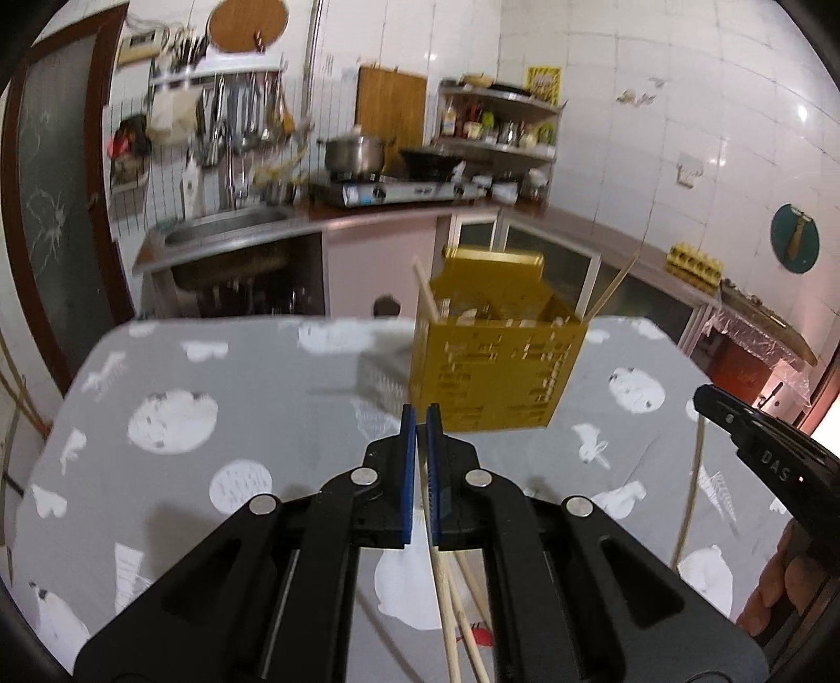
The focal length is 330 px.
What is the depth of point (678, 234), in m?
1.241
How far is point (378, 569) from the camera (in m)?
0.194
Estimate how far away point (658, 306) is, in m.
1.048
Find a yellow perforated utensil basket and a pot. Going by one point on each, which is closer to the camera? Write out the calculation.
Yellow perforated utensil basket: at (497, 352), depth ≈ 27.1 cm
Pot: at (354, 155), depth ≈ 108.6 cm
Comparison: 27.1 < 108.6
Answer: yellow perforated utensil basket
